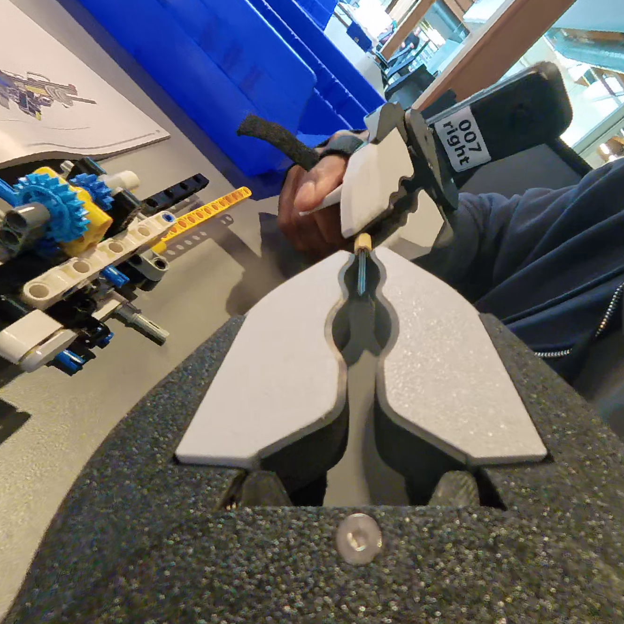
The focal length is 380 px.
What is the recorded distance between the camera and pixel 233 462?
0.222 feet

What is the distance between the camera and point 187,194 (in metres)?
0.239

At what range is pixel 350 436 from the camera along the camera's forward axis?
224mm

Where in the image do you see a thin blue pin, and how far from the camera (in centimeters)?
(361, 277), 13.0 centimeters

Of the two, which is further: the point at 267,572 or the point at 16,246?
the point at 16,246

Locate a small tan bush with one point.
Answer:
(364, 243)

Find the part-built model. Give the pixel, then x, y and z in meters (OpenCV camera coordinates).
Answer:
(48, 245), at (-0.085, -0.023, 0.137)

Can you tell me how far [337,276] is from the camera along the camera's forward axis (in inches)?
4.33

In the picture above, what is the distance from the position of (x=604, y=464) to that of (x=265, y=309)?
0.253 ft

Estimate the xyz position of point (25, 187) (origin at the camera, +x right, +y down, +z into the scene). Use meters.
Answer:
(-0.084, -0.038, 0.124)

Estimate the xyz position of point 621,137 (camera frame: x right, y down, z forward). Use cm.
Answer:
(350.4, -196.0, 366.5)

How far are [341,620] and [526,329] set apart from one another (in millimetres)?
321

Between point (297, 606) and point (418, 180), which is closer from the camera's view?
point (297, 606)

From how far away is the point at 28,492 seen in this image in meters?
0.133

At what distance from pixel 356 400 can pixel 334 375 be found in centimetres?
17.3

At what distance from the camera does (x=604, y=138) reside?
96.06 inches

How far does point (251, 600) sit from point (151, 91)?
1.187 feet

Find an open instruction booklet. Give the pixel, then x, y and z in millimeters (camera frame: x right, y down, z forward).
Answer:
[9,84], at (-159, -123, 218)

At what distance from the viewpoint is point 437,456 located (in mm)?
65

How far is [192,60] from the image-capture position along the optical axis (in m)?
0.300
